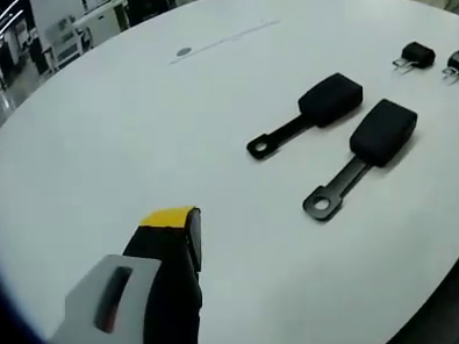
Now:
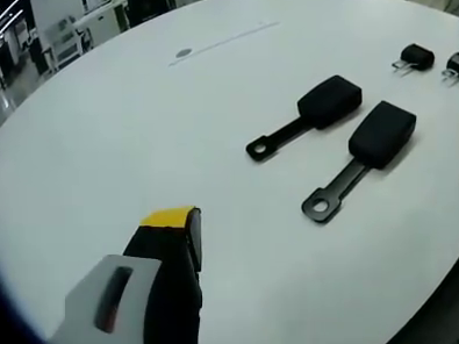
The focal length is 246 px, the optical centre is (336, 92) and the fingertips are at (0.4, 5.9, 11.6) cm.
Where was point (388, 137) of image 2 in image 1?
[388, 136]
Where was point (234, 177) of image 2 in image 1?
[234, 175]
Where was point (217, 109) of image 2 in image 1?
[220, 107]
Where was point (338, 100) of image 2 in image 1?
[339, 98]
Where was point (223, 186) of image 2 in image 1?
[227, 182]
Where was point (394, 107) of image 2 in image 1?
[395, 105]
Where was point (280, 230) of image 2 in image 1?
[280, 229]
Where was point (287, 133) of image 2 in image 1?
[288, 131]
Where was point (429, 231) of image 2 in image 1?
[430, 232]
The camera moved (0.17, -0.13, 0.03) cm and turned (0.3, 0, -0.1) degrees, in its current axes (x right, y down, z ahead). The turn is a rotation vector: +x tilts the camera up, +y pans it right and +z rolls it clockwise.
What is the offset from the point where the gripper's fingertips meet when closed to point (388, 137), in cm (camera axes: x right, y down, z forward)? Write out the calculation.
Match in image 1: (388, 136)
Lens distortion: small
Corrected for the turn = (388, 136) rotated by (-0.3, 0, 0.1) degrees = (388, 137)
Shift in x = 388 − 388 = 0 px, too small to triangulate
Estimated depth ≈ 24.5 cm
Right of the camera ≈ 5.3 cm
Down from the camera ≈ 4.6 cm
From the fingertips = (right, down, depth) − fingertips = (5.3, 4.6, 24.5) − (0.4, 5.9, 11.6) = (4.9, -1.3, 12.9) cm
Between the fingers? no
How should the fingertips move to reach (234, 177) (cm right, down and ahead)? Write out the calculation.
Match in image 1: (234, 175)
Lens distortion: too large to triangulate
Estimated depth ≈ 23.4 cm
Right of the camera ≈ -10.8 cm
Down from the camera ≈ 8.9 cm
From the fingertips = (right, down, depth) − fingertips = (-10.8, 8.9, 23.4) − (0.4, 5.9, 11.6) = (-11.2, 3.0, 11.8) cm
Between the fingers? no
